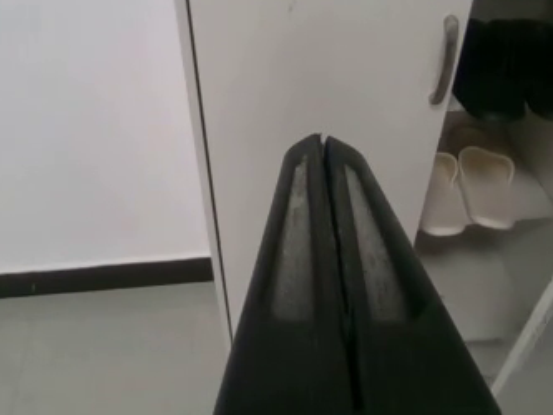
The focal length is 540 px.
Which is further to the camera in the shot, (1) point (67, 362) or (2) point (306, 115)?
(1) point (67, 362)

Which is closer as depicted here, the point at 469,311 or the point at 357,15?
the point at 357,15

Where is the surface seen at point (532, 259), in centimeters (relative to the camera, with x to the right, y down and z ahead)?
(40.6, 8.2, 87.4)

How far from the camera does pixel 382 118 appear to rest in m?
0.540

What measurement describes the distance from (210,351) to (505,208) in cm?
57.7

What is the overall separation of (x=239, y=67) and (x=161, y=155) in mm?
454

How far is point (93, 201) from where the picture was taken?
37.56 inches

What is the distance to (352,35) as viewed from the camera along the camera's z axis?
468 mm

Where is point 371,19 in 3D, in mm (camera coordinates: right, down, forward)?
(81, -162, 460)

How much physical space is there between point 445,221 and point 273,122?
0.355 metres

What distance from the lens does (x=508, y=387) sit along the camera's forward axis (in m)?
0.984

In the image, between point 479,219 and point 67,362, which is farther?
point 67,362

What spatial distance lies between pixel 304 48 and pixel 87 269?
75.4 centimetres

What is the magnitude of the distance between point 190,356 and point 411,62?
721 millimetres

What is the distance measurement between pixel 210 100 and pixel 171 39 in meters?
0.302

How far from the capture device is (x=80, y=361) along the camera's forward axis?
1.016 m

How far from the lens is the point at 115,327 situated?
1.058 meters

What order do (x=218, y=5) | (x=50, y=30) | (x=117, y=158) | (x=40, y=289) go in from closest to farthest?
(x=218, y=5)
(x=50, y=30)
(x=117, y=158)
(x=40, y=289)

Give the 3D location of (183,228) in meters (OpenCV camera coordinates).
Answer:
(-0.174, 0.037, 1.026)

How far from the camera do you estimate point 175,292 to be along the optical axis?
3.632 feet

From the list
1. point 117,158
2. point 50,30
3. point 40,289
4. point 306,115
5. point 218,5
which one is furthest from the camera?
point 40,289

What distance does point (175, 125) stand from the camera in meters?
0.854

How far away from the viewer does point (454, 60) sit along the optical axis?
494mm
